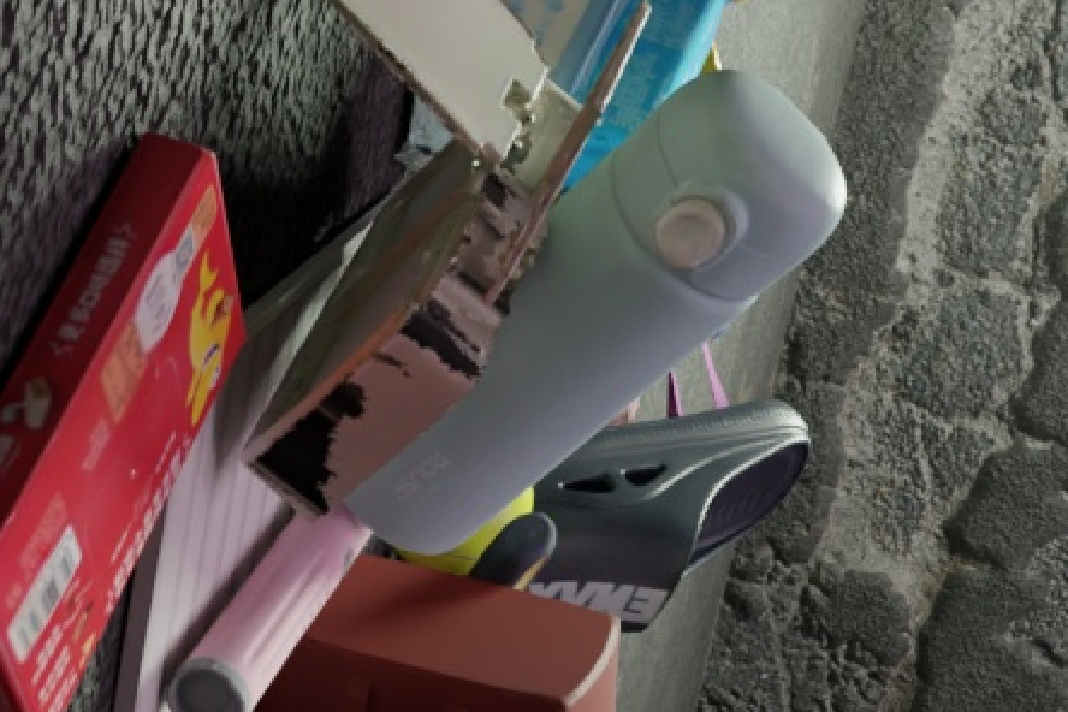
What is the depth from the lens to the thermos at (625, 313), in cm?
71.4
